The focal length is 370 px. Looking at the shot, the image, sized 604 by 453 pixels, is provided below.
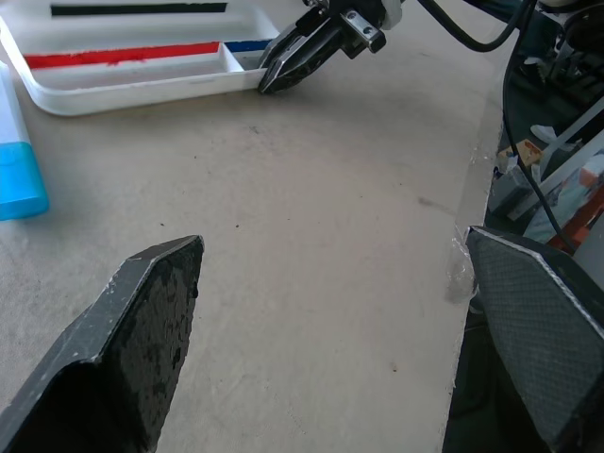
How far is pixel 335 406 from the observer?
15.6cm

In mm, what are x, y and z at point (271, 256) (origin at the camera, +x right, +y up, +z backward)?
(-16, -14, -193)

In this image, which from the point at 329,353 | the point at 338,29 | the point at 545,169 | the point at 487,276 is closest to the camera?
the point at 487,276

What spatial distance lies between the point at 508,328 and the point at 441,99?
0.341 metres

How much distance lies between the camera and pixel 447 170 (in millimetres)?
297

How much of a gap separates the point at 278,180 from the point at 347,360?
0.113 meters

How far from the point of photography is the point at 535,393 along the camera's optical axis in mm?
71

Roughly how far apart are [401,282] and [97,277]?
0.501 ft

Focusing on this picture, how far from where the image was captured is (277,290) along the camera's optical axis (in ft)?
0.596

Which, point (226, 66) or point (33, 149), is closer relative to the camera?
point (33, 149)

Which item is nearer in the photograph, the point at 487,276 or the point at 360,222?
the point at 487,276

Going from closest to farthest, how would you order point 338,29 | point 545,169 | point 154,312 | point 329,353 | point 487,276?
point 154,312, point 487,276, point 329,353, point 338,29, point 545,169

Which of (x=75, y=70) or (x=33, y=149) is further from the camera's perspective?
(x=75, y=70)

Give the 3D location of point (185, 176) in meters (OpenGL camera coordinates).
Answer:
(-0.064, 0.029, -0.205)

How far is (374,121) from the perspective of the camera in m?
0.307

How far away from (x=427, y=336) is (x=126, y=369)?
16.7 centimetres

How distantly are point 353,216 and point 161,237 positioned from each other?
113 mm

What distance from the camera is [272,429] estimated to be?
14.3cm

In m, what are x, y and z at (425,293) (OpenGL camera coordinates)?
(0.070, -0.037, -0.211)

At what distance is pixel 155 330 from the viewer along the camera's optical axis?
0.230 ft

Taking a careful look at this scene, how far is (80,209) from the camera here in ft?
0.565

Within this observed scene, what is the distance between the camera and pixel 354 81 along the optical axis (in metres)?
0.338

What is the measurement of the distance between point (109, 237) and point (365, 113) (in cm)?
22.3
